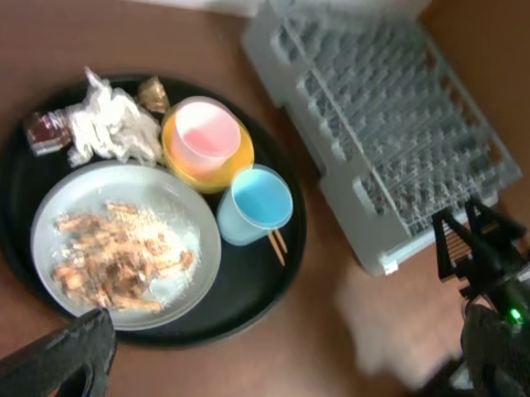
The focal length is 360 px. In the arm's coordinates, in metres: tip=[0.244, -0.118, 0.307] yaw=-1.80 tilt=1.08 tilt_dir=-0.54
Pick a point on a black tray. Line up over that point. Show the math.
Black tray: pixel (252, 281)
Going straight down, the gripper lands at: (118, 384)
Gap right in the picture ≈ 0.130 m
Gap up in the picture ≈ 0.123 m
Picture right, in the arm's axes = (cos(yaw), sin(yaw)) = (cos(-1.80), sin(-1.80)) = (-0.227, -0.974)
Picture up, in the arm's axes = (-sin(yaw), cos(yaw)) = (0.974, -0.227)
Move = gap right · picture right + gap up · picture up = 0.130 · (-0.227, -0.974) + 0.123 · (0.974, -0.227) = (0.090, -0.155) m
Goal = tip + move = (0.244, -0.118) + (0.090, -0.155) = (0.334, -0.273) m
Length of the move = √(0.090² + (-0.155)²) = 0.179 m
Lined up before moving (within 0.02 m)? 0.179 ≥ 0.02, so no
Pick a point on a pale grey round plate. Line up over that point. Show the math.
Pale grey round plate: pixel (109, 181)
Going straight down, the gripper lands at: (118, 384)
Gap right in the picture ≈ -0.059 m
Gap up in the picture ≈ 0.205 m
Picture right, in the arm's axes = (cos(yaw), sin(yaw)) = (cos(-1.80), sin(-1.80)) = (-0.227, -0.974)
Picture up, in the arm's axes = (-sin(yaw), cos(yaw)) = (0.974, -0.227)
Move = gap right · picture right + gap up · picture up = -0.059 · (-0.227, -0.974) + 0.205 · (0.974, -0.227) = (0.213, 0.011) m
Goal = tip + move = (0.244, -0.118) + (0.213, 0.011) = (0.457, -0.107) m
Length of the move = √(0.213² + 0.011²) = 0.213 m
Lined up before moving (within 0.02 m)? 0.213 ≥ 0.02, so no
